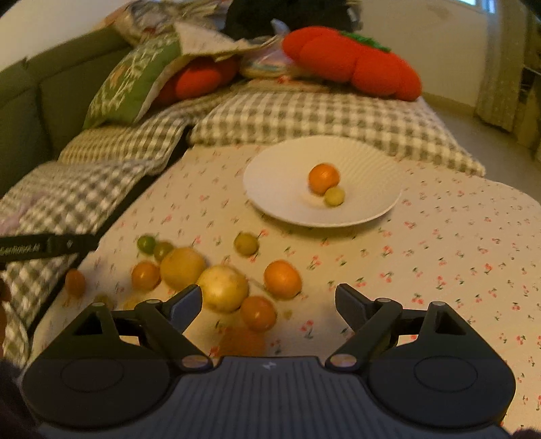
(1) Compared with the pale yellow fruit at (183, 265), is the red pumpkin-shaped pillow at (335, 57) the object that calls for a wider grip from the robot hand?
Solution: yes
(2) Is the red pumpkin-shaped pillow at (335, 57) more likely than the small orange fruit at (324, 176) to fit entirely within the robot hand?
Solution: no
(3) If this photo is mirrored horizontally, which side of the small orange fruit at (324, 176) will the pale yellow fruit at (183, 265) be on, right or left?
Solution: right
